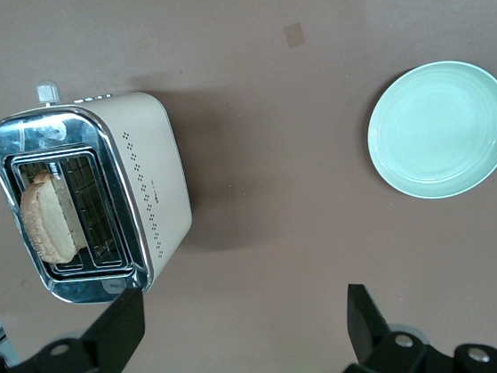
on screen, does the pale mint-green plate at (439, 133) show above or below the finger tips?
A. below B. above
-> B.
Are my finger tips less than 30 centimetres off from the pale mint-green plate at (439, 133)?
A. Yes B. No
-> B.
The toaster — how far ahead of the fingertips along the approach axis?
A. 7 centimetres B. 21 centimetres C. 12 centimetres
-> B.
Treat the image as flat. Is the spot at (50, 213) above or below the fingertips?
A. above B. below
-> A.
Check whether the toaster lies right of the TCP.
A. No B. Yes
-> A.
